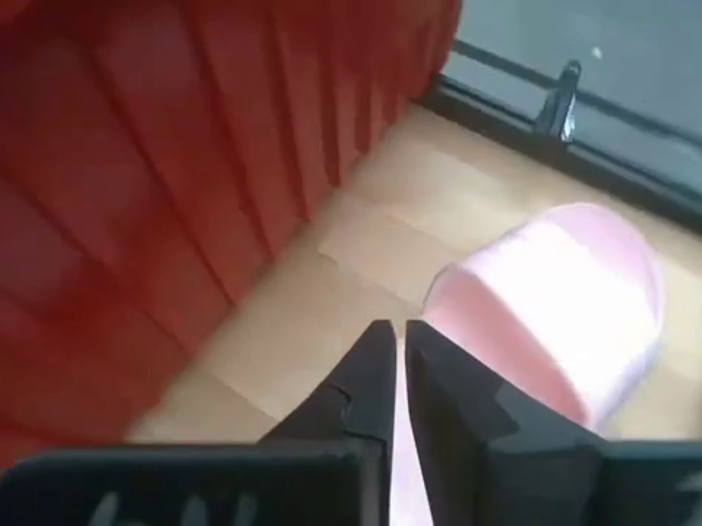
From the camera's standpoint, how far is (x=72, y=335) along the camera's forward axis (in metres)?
0.164

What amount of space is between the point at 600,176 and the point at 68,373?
0.316 m

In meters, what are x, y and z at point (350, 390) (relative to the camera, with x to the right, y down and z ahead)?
(0.000, 0.018, 0.069)

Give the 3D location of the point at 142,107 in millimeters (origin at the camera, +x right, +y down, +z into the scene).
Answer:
(-61, -46, 140)

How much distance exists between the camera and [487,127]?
33.4 cm

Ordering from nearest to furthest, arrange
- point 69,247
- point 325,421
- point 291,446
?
point 291,446 → point 325,421 → point 69,247

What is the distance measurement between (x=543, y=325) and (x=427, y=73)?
0.674 feet

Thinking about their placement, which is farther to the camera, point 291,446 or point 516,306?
point 516,306

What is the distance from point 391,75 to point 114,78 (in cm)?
18.7

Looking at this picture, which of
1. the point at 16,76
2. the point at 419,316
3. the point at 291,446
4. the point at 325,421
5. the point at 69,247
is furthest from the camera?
the point at 419,316

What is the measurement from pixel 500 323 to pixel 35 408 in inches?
7.40

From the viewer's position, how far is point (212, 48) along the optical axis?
0.496ft

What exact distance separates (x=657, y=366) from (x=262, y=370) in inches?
8.36

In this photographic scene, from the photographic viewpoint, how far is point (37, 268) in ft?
0.449

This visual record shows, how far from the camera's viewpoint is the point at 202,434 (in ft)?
0.773

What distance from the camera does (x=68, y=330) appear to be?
0.531 feet

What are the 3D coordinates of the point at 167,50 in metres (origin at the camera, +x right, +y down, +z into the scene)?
(-0.053, -0.061, 0.137)

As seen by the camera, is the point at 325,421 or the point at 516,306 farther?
the point at 516,306

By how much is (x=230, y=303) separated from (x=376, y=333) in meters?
0.182

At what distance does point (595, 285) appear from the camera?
0.732 feet

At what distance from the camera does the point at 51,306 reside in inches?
5.88

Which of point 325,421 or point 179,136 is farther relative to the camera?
point 179,136

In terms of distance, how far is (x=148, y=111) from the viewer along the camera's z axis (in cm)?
14.3
